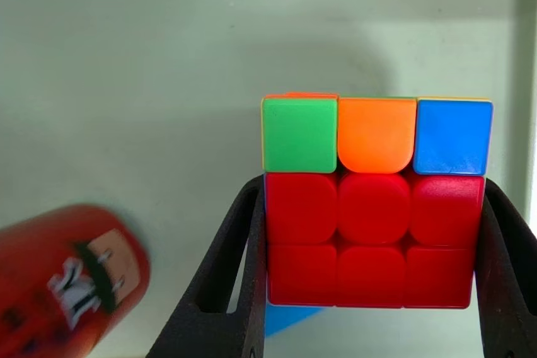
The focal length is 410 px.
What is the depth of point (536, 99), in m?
0.184
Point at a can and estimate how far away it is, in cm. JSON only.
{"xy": [31, 289], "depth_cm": 12.1}
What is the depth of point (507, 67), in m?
0.180
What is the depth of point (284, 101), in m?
0.106
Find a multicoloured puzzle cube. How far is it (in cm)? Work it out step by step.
Position in the image: (375, 160)
Edges: (266, 198), (481, 204)
Size in pixels = √((481 - 266)² + (204 - 198)²) = 215 px
True size ≈ 5.9 cm
Distance from the camera = focal length · true size / size in pixels = 410 · 5.9 / 215 = 11.3 cm
